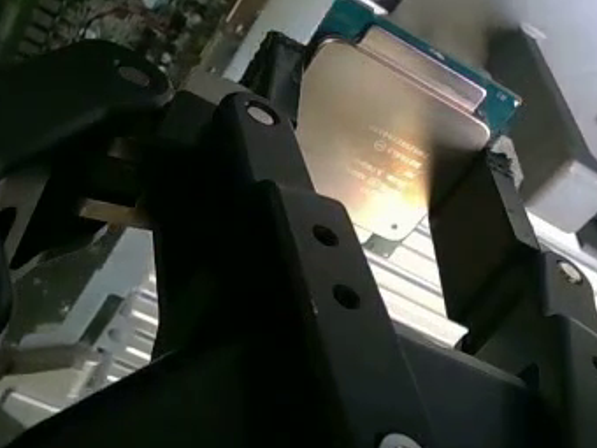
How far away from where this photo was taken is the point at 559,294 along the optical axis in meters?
0.11

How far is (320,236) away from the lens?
0.09 m

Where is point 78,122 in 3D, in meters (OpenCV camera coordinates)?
(-0.029, -0.013, 0.092)

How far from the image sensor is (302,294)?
0.08m

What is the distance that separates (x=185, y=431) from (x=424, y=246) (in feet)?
1.38

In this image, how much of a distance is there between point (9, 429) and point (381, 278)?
1.434ft

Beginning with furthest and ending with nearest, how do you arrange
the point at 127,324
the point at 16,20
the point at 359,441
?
the point at 16,20, the point at 127,324, the point at 359,441

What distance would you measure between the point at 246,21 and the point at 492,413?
7.40 inches

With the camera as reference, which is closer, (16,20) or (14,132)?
(14,132)

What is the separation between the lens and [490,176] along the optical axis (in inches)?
5.49

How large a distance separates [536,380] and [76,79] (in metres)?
0.08

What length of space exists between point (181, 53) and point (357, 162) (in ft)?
0.80

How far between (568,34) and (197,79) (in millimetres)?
306

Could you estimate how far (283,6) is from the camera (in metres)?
0.20

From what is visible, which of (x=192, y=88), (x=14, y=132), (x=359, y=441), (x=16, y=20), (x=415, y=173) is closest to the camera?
(x=359, y=441)

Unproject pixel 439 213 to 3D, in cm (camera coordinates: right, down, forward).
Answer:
(3.1, -0.2, 15.3)

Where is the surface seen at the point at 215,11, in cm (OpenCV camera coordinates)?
(-4.3, -10.9, 35.3)

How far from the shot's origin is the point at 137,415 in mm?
68

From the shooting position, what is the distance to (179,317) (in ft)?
0.32

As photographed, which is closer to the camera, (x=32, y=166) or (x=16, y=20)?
(x=32, y=166)

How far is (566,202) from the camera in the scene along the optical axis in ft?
0.88

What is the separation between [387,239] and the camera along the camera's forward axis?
16.2 cm
